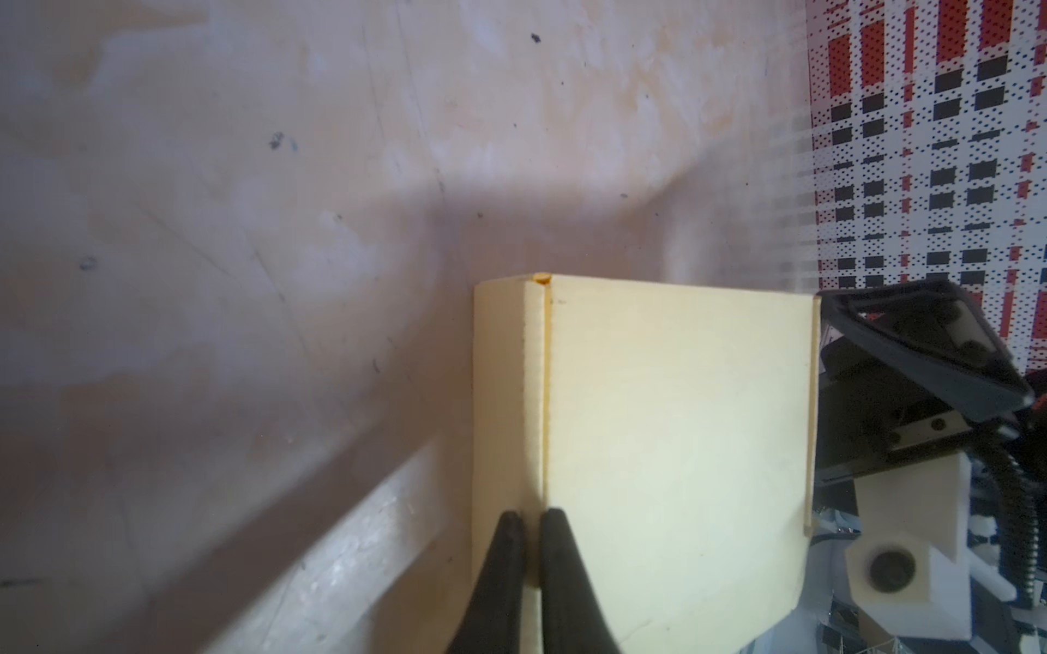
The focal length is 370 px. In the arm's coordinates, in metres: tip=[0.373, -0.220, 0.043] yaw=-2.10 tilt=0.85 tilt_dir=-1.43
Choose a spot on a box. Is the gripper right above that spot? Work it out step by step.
Box: at (674, 423)
Going straight down, the gripper lands at: (448, 487)
Offset right in the image ≈ 0.054 m
Offset up in the image ≈ 0.020 m
Image right, in the arm's axes = (cos(yaw), sin(yaw)) = (cos(-2.10), sin(-2.10)) = (-0.505, -0.863)
Image up, in the arm's axes = (-sin(yaw), cos(yaw)) = (0.863, -0.505)
Move = offset right × image right + offset up × image up = 0.054 × (-0.505, -0.863) + 0.020 × (0.863, -0.505) = (-0.010, -0.057) m
Target = tip + move = (0.373, -0.220) + (-0.010, -0.057) = (0.363, -0.277) m
Length of the move = √((-0.010)² + (-0.057)²) = 0.058 m
Lined up (within 0.02 m)? 0.058 ≥ 0.02, so no
